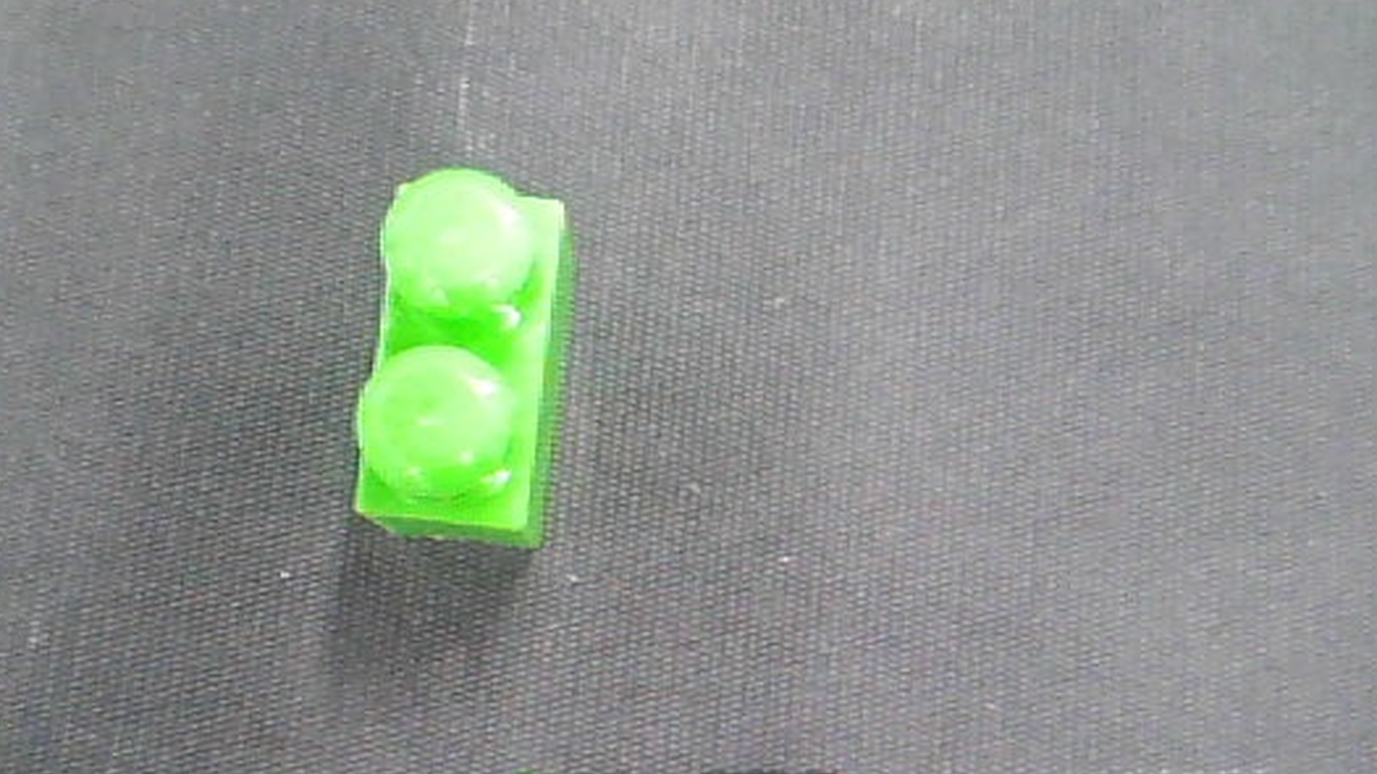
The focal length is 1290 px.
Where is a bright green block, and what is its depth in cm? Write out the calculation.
Position in the image: (460, 394)
Edges: (443, 536), (486, 174)
Size in pixels = sqrt((486 - 443)**2 + (536 - 174)**2) = 365 px
True size ~ 6.6 cm
Depth = focal length * true size / size in pixels = 1290 * 6.6 / 365 = 23.3 cm
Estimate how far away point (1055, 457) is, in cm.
27.3
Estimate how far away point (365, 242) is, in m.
0.278
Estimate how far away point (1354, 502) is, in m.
0.268
